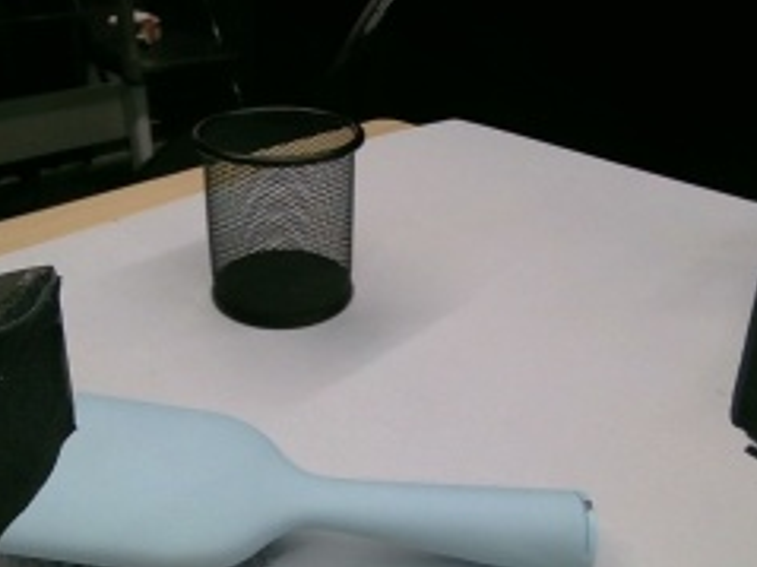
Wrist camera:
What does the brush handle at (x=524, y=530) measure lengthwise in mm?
98 mm.
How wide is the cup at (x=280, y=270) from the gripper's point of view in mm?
77 mm.
